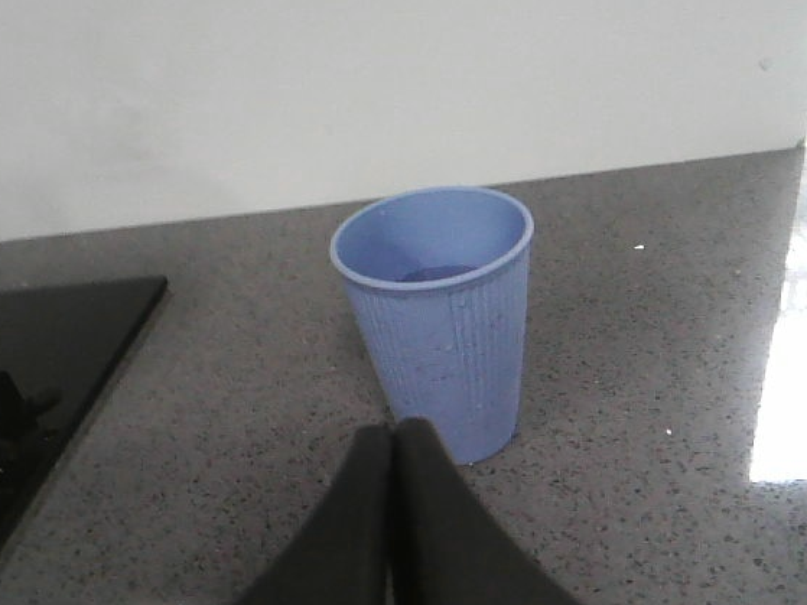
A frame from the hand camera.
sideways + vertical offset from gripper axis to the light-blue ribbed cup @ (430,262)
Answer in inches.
0.7 inches to the right / 1.4 inches down

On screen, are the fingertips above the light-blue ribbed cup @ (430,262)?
no

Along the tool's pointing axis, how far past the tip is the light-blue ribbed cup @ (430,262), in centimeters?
21.3 centimeters

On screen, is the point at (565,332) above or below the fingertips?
above

